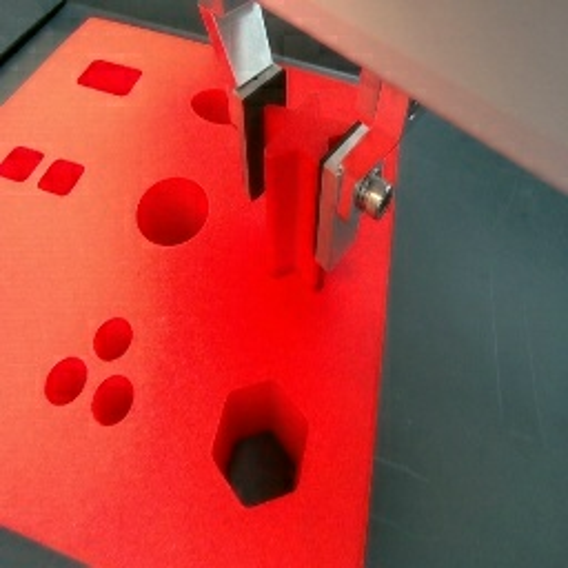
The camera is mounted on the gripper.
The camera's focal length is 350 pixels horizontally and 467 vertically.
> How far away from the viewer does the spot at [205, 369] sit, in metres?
0.137m.
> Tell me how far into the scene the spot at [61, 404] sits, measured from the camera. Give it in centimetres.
13.3cm.
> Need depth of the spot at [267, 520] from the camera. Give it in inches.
4.5in.
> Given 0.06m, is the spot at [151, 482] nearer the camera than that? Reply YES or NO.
NO.
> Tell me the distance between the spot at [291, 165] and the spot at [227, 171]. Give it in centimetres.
7.2cm.
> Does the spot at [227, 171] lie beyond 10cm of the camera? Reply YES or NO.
YES.
